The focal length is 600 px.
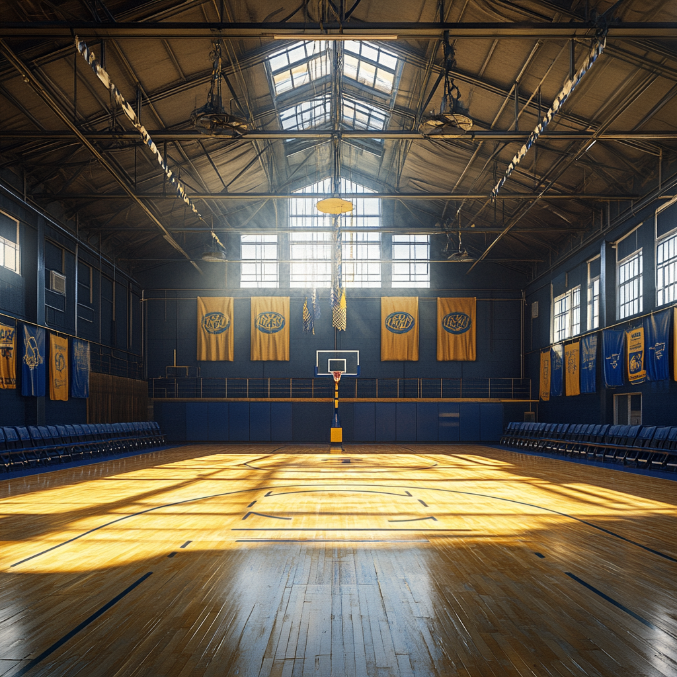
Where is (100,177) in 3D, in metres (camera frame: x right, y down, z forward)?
(-6.99, -4.73, 17.58)

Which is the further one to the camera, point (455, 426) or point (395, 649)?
point (455, 426)

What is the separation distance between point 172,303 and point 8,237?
10.5m

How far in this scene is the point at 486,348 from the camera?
25.7 m

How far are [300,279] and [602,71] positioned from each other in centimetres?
1537

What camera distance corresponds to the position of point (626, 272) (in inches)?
684

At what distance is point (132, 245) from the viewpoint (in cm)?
2373

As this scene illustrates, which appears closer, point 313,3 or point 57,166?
point 313,3

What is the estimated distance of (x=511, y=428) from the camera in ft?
75.6

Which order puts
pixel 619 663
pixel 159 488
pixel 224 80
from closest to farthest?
pixel 619 663 → pixel 159 488 → pixel 224 80

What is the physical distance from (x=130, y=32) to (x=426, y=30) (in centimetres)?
485

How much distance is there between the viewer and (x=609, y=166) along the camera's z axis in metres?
16.3

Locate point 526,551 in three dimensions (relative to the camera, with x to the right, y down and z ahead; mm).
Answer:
(1760, 1989, 5594)

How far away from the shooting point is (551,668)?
9.94ft

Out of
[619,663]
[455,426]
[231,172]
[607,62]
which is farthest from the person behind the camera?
[455,426]

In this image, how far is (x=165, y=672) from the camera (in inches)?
117

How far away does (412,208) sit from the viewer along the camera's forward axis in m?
25.8

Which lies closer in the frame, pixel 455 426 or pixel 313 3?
pixel 313 3

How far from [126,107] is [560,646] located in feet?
36.2

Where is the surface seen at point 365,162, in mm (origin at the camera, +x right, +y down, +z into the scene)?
(1111, -7108, 24203)

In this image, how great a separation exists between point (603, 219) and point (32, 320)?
55.9 feet

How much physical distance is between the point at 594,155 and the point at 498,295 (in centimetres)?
1054

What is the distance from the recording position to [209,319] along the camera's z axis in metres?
25.5
